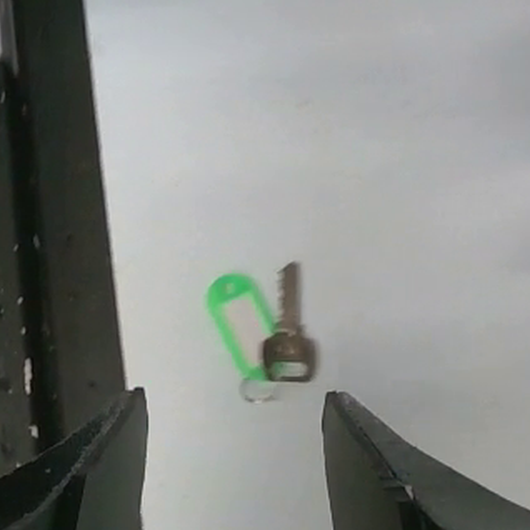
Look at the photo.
Check whether the width of the green tag is under 3.9 cm.
yes
Okay, and how long is the green tag? Answer in centimeters. Round it. Just the number.
4
What distance is the green tag from the camera at? Answer in centimeters. Round it. Just the number.
29
